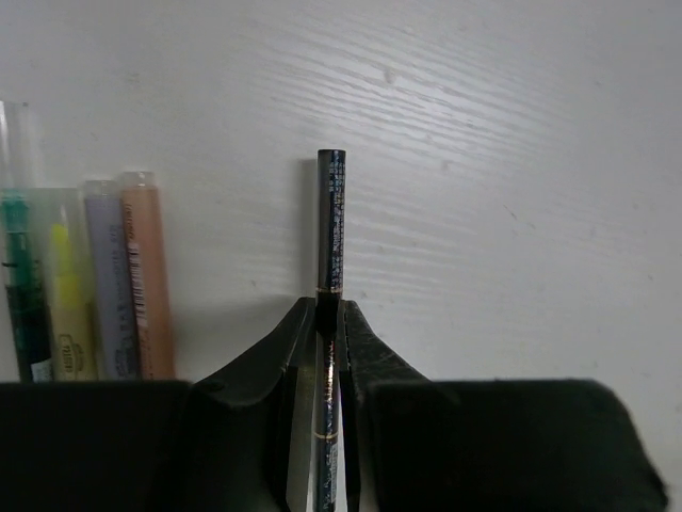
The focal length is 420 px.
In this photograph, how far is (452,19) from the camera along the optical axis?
0.523 ft

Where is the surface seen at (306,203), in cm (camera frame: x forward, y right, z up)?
(15.8, -1.4, 2.2)

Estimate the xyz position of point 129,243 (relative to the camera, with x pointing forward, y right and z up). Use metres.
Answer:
(0.141, -0.073, 0.006)

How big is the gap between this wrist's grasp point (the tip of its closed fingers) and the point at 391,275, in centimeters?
3.5

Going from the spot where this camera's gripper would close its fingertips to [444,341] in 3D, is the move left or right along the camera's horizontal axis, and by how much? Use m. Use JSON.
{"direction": "right", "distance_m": 0.050}

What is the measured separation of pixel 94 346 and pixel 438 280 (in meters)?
0.13

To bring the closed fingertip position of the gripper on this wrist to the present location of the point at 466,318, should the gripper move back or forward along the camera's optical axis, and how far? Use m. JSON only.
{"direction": "forward", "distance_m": 0.035}

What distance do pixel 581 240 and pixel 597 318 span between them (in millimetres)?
41

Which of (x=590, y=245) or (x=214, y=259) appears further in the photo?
(x=590, y=245)

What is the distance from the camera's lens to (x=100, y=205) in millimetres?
136

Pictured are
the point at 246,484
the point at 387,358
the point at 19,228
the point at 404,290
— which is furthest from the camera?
the point at 404,290

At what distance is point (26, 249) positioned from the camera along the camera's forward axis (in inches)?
5.24

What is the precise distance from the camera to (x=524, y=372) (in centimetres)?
19.7

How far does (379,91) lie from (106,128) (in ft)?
0.32

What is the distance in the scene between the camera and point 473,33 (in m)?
0.16

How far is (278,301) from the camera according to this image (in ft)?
0.53

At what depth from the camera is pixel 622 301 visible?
204 mm

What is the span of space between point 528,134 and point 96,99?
164mm

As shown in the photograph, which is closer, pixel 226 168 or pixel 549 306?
pixel 226 168

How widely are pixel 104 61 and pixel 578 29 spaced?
183 millimetres

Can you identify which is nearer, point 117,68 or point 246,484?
point 246,484

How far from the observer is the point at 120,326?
0.471 feet

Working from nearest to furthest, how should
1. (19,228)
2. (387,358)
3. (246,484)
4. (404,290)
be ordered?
(246,484)
(387,358)
(19,228)
(404,290)

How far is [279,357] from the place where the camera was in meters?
0.09

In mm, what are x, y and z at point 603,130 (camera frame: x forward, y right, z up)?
(184, 116, 59)

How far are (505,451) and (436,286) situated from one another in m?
0.15

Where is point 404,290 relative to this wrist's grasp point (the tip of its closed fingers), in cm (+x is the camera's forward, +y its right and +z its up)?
(2.5, 3.1, 0.4)
